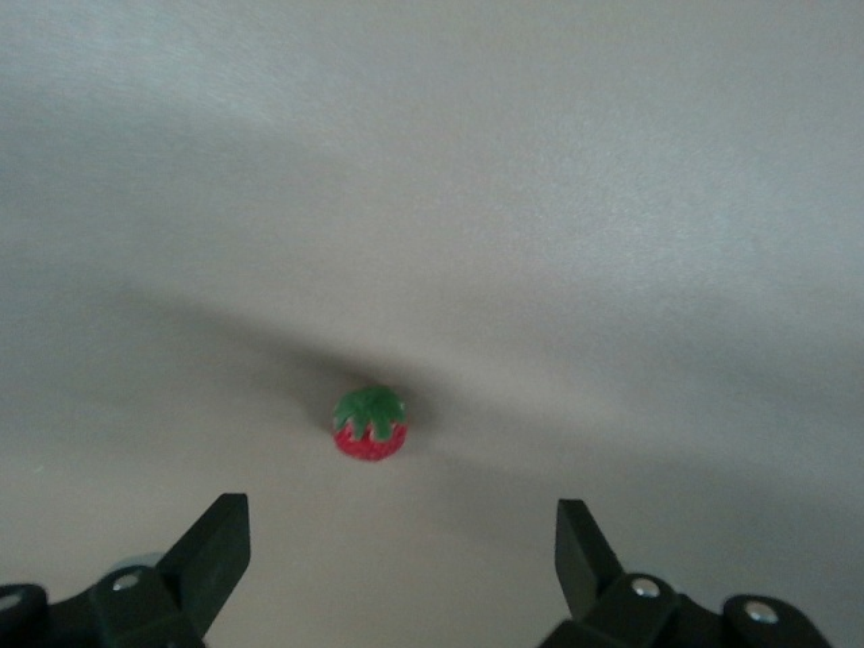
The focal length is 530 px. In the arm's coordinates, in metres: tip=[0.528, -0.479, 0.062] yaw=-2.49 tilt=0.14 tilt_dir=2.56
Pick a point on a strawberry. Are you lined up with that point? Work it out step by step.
Strawberry: pixel (370, 424)
Spot straight below the gripper: (405, 436)
Gap right in the picture ≈ -0.013 m
Gap up in the picture ≈ 0.016 m
Picture right, in the arm's axes = (cos(yaw), sin(yaw)) = (cos(-2.49), sin(-2.49)) = (-0.795, -0.606)
Picture up, in the arm's axes = (-sin(yaw), cos(yaw)) = (0.606, -0.795)
Move = gap right × picture right + gap up × picture up = -0.013 × (-0.795, -0.606) + 0.016 × (0.606, -0.795) = (0.020, -0.005) m
Goal = tip + move = (0.528, -0.479) + (0.020, -0.005) = (0.548, -0.484) m
Length of the move = √(0.020² + (-0.005)²) = 0.021 m
Lined up (within 0.02 m)? 0.021 ≥ 0.02, so no
